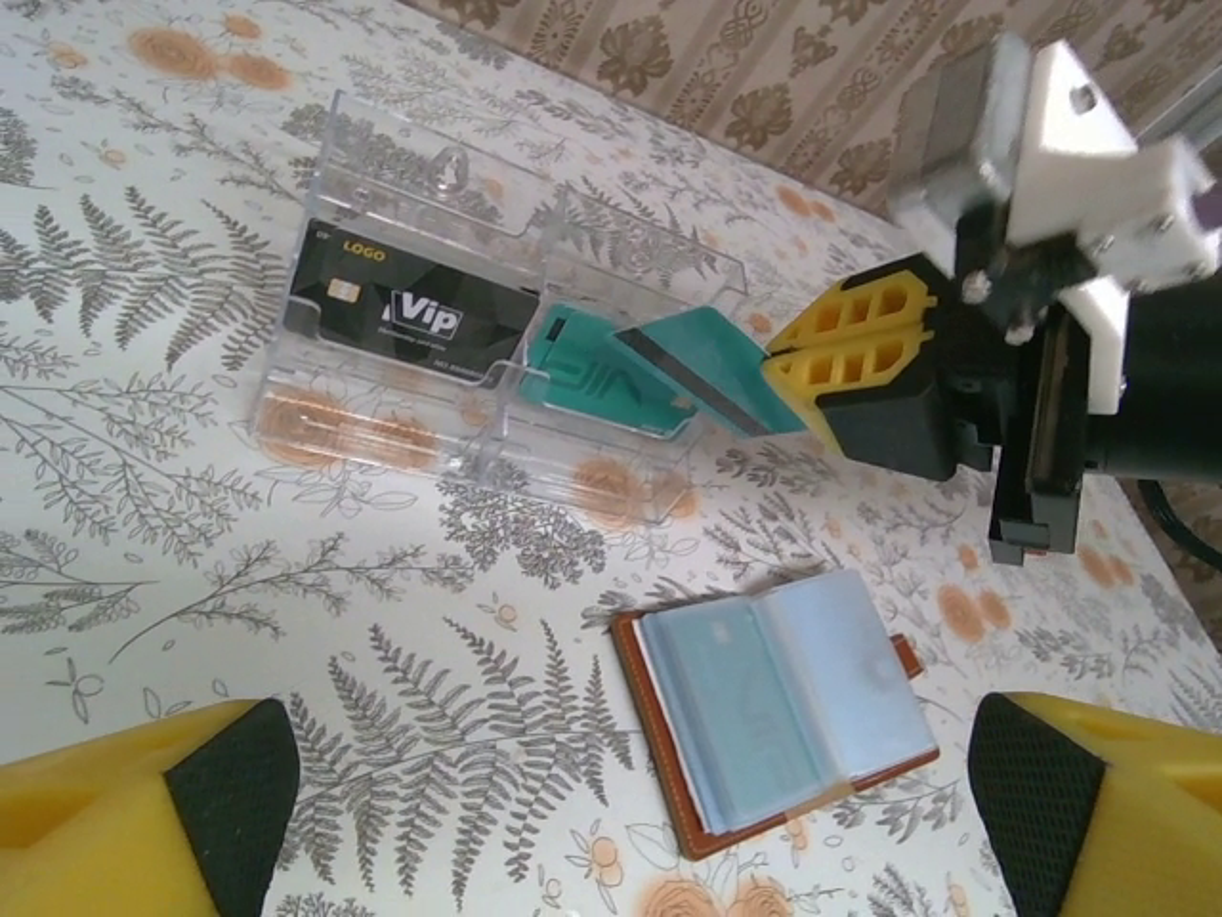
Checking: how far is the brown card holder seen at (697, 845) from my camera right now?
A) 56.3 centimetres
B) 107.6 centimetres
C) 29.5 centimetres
C)
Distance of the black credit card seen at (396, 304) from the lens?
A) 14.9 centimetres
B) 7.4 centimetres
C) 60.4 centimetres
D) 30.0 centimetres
D)
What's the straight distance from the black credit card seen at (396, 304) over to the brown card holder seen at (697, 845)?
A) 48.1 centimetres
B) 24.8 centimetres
B)
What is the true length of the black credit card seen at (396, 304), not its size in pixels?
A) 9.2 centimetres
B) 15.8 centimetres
A)
